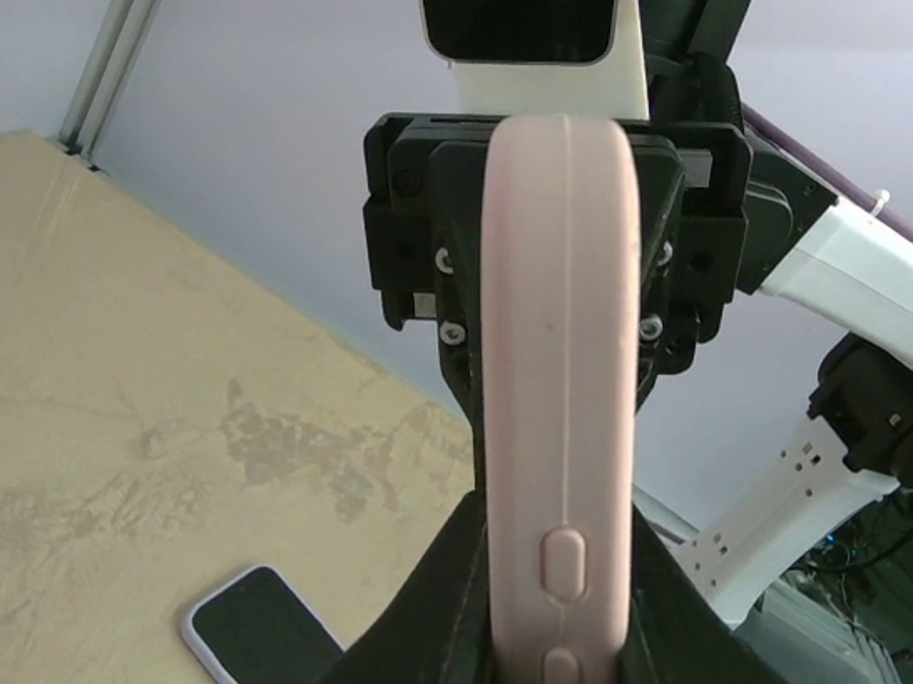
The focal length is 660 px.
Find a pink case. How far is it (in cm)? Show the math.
Position in the image: (559, 253)
Endpoints: (485, 406), (634, 406)
Size in pixels = 634 - 485 = 149 px
Real size: about 1.2 cm
Depth = focal length * real size / size in pixels = 660 * 1.2 / 149 = 5.3 cm
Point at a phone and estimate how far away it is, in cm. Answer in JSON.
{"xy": [251, 631], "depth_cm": 43.3}
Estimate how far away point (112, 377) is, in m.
0.527
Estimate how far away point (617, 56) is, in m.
0.159
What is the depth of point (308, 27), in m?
0.700
